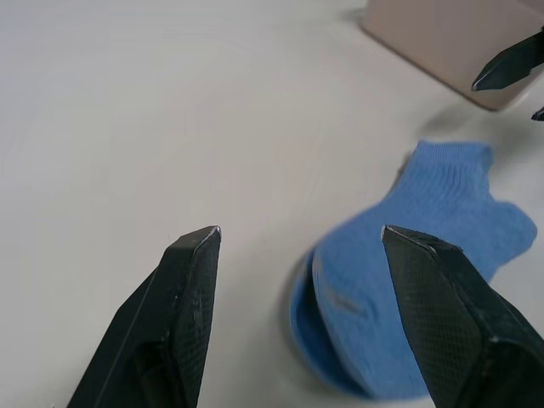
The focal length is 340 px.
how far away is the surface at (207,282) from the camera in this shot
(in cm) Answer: 8.2 cm
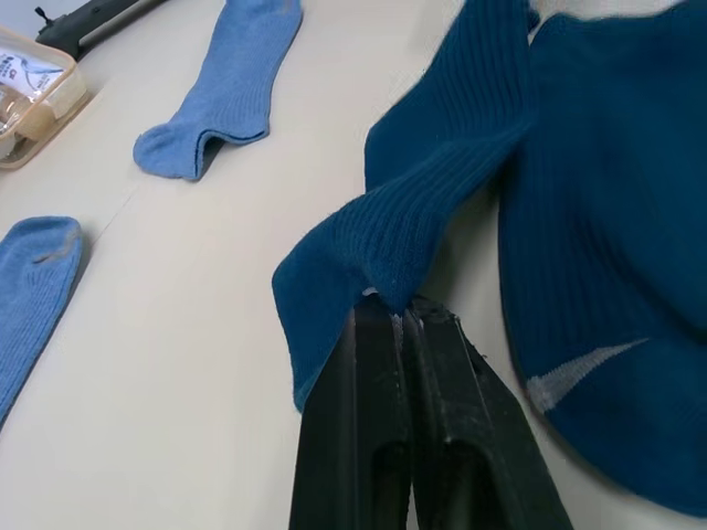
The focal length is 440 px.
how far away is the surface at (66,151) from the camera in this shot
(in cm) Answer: 37.0 cm
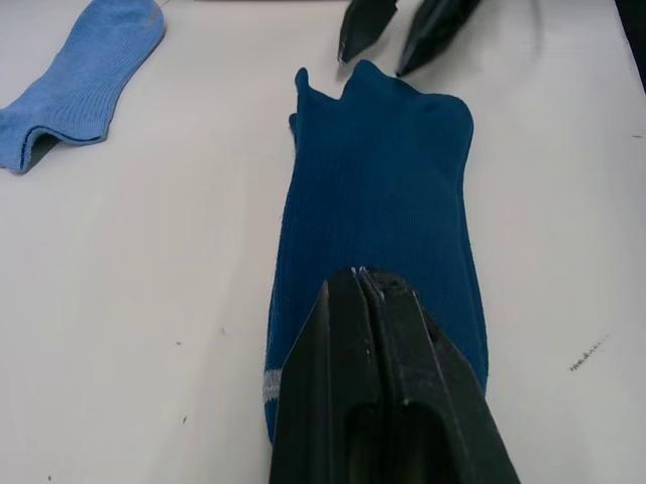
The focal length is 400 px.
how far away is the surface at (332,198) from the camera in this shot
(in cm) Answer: 15.7 cm
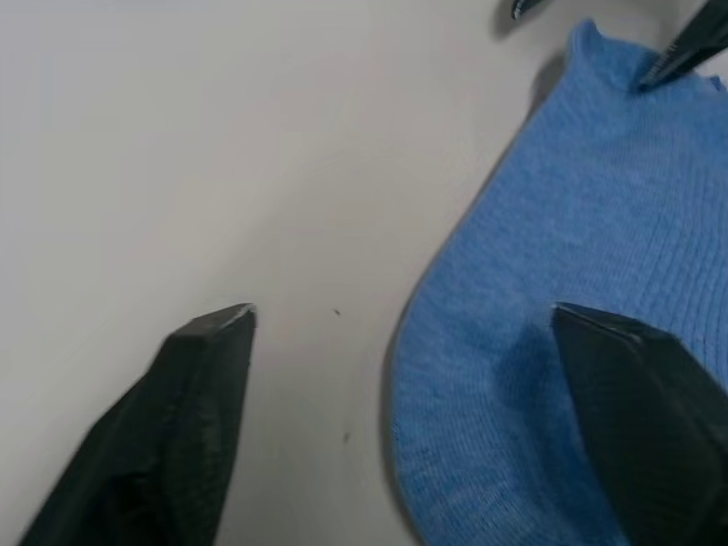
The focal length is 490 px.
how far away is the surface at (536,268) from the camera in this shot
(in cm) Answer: 12.1 cm
